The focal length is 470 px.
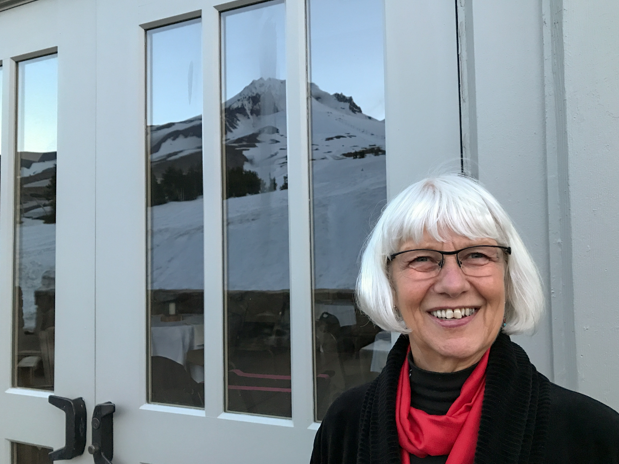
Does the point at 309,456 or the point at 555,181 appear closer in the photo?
the point at 555,181

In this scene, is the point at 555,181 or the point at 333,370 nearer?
the point at 555,181

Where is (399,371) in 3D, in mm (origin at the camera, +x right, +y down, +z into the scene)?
(155, 238, 802)

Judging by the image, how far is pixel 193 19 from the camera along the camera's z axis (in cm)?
131

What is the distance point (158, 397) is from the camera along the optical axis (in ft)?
4.25

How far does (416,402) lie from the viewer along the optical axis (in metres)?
0.76

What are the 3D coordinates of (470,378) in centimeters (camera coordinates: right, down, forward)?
(25, 22, 71)

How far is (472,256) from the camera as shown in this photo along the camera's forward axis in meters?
0.72

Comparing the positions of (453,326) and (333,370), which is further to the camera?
(333,370)

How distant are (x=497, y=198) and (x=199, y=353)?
0.85 m

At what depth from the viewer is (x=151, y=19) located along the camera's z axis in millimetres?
1323

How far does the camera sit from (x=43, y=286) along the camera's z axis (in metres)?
1.45

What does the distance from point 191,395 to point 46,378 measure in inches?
19.7

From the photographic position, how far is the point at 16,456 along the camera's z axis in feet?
4.70

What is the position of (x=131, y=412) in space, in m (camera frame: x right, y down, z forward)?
(-0.49, 0.49, 1.29)

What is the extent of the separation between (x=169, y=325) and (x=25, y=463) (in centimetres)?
65

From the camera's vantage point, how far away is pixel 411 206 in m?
0.75

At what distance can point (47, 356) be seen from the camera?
1.43m

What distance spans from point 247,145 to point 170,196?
0.27 m

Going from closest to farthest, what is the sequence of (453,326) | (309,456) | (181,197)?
(453,326)
(309,456)
(181,197)

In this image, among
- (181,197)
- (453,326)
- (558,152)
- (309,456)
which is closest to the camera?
(453,326)

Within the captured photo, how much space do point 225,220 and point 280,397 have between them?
1.56ft

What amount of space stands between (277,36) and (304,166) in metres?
0.35
